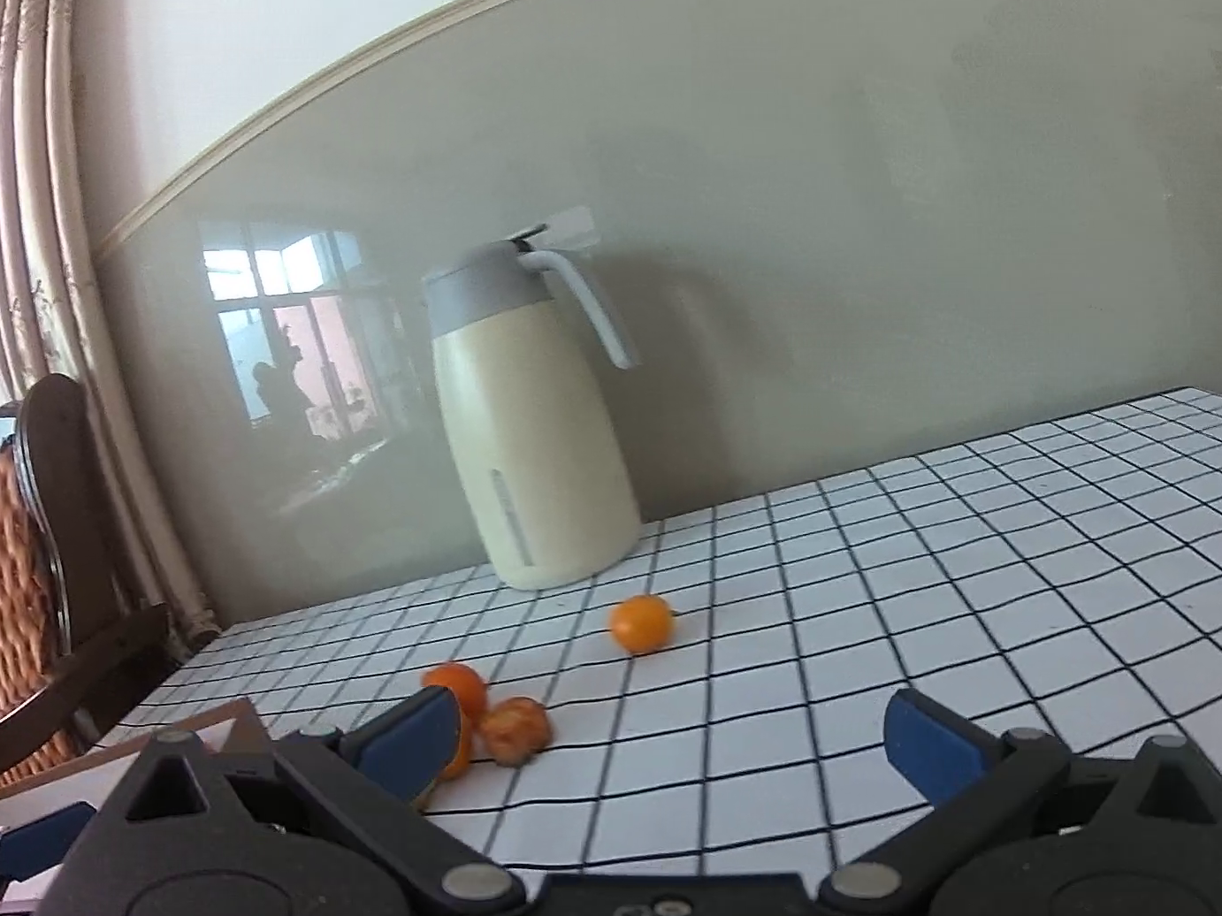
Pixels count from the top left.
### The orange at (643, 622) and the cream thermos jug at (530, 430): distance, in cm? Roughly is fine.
Roughly 19 cm.

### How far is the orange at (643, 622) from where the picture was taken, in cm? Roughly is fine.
Close to 37 cm.

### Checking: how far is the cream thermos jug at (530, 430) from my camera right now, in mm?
Around 475 mm.

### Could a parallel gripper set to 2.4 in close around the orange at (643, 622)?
yes

